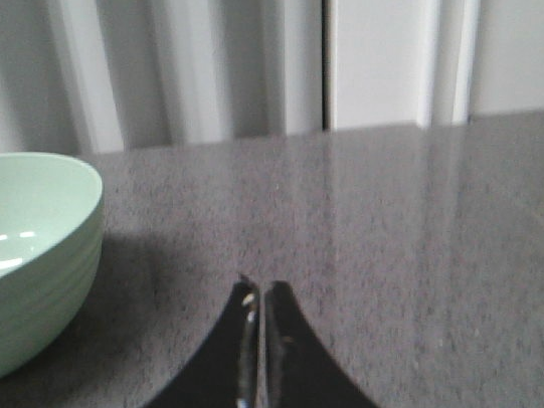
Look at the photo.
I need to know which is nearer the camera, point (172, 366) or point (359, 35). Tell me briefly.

Point (172, 366) is closest.

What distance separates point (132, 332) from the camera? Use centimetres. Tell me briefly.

Roughly 33.4 cm from the viewpoint.

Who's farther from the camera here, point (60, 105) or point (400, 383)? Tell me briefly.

My answer is point (60, 105).

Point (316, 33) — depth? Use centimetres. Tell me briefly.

Depth: 61.4 cm.

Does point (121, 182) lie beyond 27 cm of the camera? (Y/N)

Y

